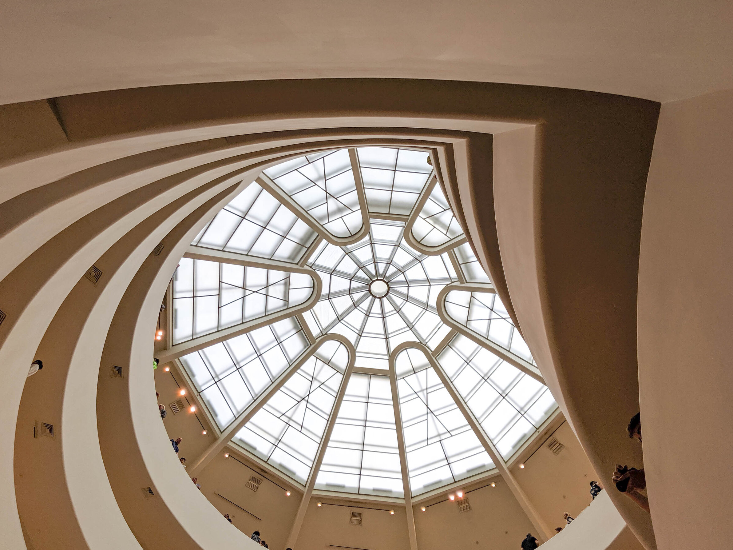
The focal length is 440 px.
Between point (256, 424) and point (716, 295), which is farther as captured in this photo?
point (256, 424)

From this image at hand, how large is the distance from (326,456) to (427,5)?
70.3 feet

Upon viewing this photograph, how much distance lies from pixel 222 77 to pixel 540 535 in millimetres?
20913

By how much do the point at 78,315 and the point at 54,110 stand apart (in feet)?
25.6

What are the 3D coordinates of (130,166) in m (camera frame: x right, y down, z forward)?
(-2.81, -1.29, 5.25)

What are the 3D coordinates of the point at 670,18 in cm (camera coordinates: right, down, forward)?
(138, -117, 201)

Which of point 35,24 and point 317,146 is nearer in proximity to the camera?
point 35,24

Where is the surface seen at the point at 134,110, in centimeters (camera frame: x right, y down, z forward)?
(-216, -153, 410)

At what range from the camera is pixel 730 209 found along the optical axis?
8.03 feet

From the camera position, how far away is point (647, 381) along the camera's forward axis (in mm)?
4021

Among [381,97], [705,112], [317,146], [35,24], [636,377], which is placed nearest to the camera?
[35,24]

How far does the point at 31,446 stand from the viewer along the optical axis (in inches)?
405

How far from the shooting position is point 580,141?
15.7 ft

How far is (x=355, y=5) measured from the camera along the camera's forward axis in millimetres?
2350

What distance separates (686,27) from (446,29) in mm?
1168

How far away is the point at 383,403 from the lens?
21894 millimetres

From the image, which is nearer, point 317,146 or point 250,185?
point 317,146

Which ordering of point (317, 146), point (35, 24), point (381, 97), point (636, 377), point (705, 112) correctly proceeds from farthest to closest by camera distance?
point (317, 146)
point (636, 377)
point (381, 97)
point (705, 112)
point (35, 24)

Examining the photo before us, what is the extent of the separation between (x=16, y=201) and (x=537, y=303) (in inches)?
262

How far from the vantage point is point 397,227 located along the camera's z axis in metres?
20.2

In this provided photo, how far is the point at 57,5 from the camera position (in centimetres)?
204

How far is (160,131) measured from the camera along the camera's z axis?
4079 mm

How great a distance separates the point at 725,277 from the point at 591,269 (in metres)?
3.53
